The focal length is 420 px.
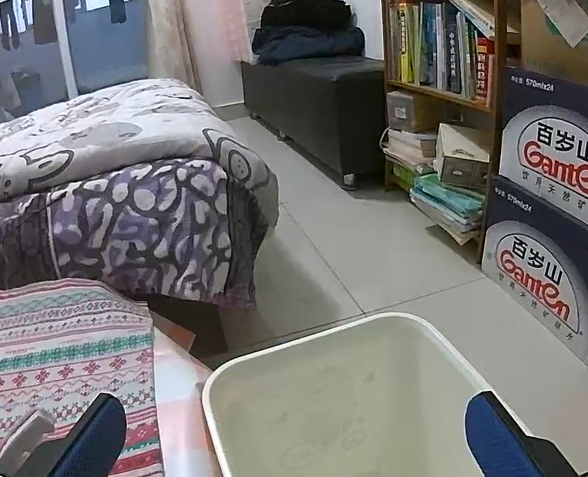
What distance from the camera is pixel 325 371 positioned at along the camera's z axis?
0.40 meters

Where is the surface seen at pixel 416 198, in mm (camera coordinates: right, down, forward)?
(320, -109, 1066)

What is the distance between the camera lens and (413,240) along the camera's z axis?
1.06 meters

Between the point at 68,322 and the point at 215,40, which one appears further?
the point at 215,40

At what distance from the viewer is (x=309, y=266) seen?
996 millimetres

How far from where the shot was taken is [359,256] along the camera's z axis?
102.0 centimetres

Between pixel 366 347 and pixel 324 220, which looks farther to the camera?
pixel 324 220

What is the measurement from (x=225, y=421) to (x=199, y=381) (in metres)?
0.04

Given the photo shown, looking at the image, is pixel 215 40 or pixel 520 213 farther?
pixel 215 40

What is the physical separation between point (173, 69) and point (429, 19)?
1724mm

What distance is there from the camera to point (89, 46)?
220.6 cm

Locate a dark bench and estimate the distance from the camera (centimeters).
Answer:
[319, 104], 132.8 centimeters

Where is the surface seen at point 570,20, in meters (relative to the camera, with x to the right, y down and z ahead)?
(0.457, -0.383, 0.521)

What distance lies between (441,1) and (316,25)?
3.140 ft

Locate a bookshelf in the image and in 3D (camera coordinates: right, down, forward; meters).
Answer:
[441,9], at (0.370, -0.596, 0.911)

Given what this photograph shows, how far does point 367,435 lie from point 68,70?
267.1cm

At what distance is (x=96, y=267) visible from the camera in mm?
560

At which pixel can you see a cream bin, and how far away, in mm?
(353, 450), 455 mm

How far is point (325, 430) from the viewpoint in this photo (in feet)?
1.41

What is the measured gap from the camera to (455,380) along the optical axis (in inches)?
13.50
